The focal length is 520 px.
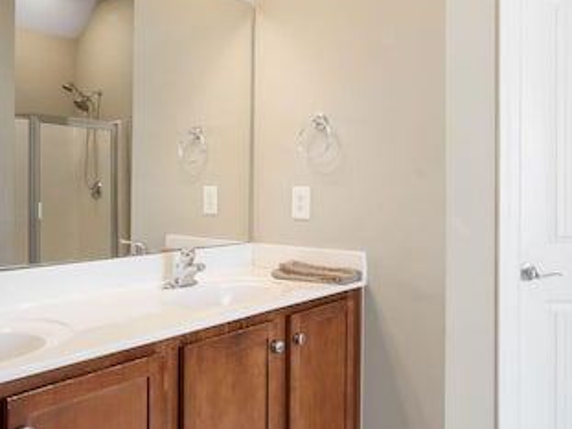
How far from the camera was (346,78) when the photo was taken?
6.34 ft

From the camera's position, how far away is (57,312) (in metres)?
1.44

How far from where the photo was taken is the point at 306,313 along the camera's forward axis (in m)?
1.67

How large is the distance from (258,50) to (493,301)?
136 cm

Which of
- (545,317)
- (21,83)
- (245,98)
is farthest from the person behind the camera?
(245,98)

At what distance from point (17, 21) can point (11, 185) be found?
19.1 inches

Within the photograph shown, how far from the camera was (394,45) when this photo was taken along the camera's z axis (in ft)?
5.96

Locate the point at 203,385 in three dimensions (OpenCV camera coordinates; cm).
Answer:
(-21, 43, 135)

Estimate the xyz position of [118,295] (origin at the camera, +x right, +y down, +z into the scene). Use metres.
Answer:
(-0.53, 0.25, 1.67)

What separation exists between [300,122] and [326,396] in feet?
3.37

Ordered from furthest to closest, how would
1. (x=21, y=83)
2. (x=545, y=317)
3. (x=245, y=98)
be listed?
1. (x=245, y=98)
2. (x=545, y=317)
3. (x=21, y=83)

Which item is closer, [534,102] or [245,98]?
[534,102]

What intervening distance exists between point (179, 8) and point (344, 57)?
67cm

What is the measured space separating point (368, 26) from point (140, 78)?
85 cm

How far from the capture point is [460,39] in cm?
171

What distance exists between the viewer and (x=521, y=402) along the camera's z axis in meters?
1.77

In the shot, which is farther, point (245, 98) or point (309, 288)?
point (245, 98)

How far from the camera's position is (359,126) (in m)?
1.90

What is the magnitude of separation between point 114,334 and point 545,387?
1504 millimetres

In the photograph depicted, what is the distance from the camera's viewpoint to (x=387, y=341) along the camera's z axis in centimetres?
187

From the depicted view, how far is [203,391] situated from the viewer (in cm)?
134

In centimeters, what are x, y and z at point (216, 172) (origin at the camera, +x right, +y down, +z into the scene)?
(-28, -18, 211)
